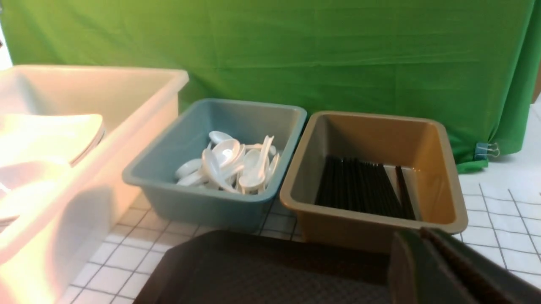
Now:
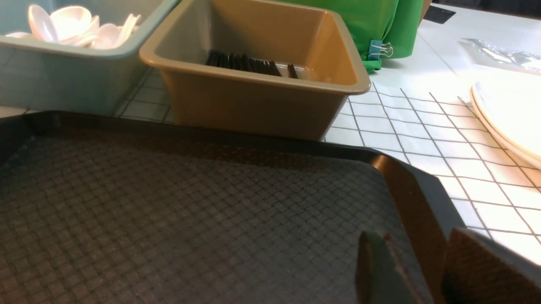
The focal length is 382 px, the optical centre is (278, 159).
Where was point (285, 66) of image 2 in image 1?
[392, 167]
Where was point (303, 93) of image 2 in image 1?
[406, 229]
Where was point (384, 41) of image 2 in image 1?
[491, 142]
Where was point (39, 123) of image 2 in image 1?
[209, 241]
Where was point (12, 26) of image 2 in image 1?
[186, 154]
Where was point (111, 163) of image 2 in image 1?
[259, 278]
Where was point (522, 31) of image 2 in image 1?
out of view
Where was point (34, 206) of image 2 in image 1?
out of view
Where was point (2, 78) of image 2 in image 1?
[186, 208]
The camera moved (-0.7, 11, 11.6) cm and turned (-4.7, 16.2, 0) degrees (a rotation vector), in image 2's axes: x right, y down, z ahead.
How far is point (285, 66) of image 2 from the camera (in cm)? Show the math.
Same point in image 1: (392, 167)
Lens distortion: small
With the camera's turn undone = (392, 167) rotated by (4.7, -16.2, 0) degrees = (281, 136)
Parallax in y = 136 - 66 = 70 px
Pixels from centre = 136 - 159 = -23 px
Depth = (focal length · move down - pixels from centre · move ahead) / parallax = (382 · 11 - (-23) · 11.6) / 70 = (4202 - (-266.8)) / 70 = 4468.8 / 70 = 63.8 cm
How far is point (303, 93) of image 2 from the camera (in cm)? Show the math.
Same point in image 1: (406, 229)
Lens distortion: small
With the camera's turn undone = (406, 229) rotated by (4.7, -16.2, 0) degrees = (293, 194)
Parallax in y = 194 - 93 = 101 px
Pixels from centre = 194 - 159 = 35 px
Depth = (focal length · move down - pixels from centre · move ahead) / parallax = (382 · 11 - 35 · 11.6) / 101 = (4202 - 406) / 101 = 3796 / 101 = 37.6 cm
